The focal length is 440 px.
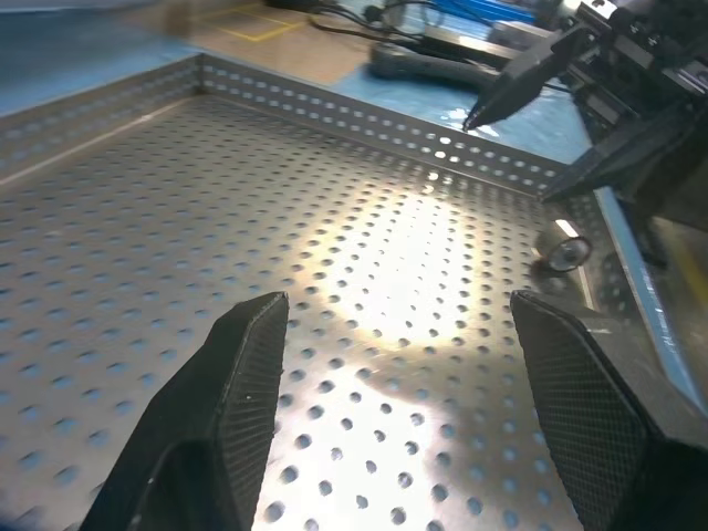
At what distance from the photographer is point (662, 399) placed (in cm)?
6.2

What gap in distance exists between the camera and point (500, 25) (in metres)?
0.800

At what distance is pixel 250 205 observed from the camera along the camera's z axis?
30.4cm

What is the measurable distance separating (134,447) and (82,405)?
0.133m

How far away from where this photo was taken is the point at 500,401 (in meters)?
0.208

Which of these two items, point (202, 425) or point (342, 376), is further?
point (342, 376)

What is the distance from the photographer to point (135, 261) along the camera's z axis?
23.6cm

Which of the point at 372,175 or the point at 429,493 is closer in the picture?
the point at 429,493

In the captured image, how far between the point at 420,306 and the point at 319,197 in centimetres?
12.9

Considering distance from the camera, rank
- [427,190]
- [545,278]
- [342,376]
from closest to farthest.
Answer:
[342,376] < [545,278] < [427,190]

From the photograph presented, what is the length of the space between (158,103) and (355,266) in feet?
0.876

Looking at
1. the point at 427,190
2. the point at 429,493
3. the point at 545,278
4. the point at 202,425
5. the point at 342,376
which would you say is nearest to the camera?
the point at 202,425

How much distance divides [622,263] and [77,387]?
0.317m

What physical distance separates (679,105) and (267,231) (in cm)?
22.9

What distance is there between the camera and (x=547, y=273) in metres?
0.309

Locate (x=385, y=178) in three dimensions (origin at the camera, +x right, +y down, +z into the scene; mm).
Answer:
(26, -78, 379)

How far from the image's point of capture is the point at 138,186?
0.294m

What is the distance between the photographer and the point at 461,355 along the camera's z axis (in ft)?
0.749

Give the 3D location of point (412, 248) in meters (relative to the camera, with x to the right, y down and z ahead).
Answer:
(0.039, -0.013, 0.303)

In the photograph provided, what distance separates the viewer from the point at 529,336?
0.097 m

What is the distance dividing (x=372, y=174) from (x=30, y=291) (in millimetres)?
263

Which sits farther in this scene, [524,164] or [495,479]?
[524,164]

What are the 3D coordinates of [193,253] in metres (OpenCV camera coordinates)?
(-0.094, -0.008, 0.250)
